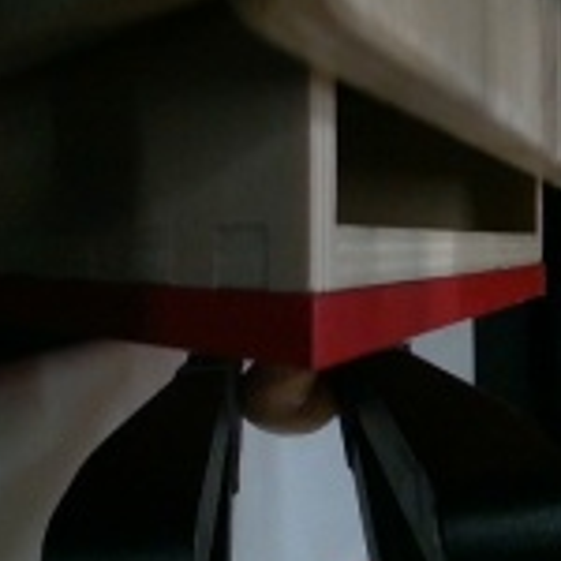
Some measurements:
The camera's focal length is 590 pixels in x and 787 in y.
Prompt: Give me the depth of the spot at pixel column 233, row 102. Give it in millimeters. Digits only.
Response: 73

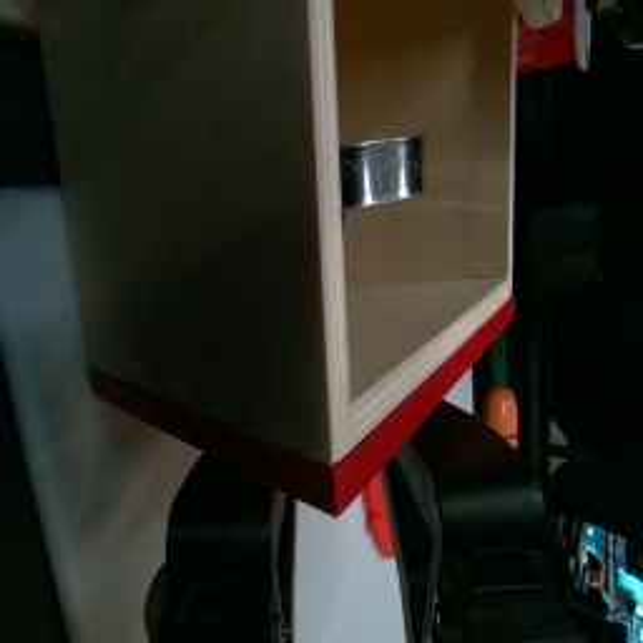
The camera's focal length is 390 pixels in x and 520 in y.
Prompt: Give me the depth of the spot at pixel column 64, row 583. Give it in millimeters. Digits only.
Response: 115

